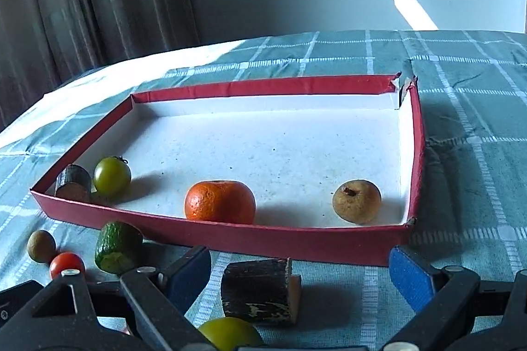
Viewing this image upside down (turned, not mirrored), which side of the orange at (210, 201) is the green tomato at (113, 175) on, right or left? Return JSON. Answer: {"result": "right"}
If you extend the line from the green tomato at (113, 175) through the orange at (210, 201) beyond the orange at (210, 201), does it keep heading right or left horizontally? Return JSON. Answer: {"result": "right"}
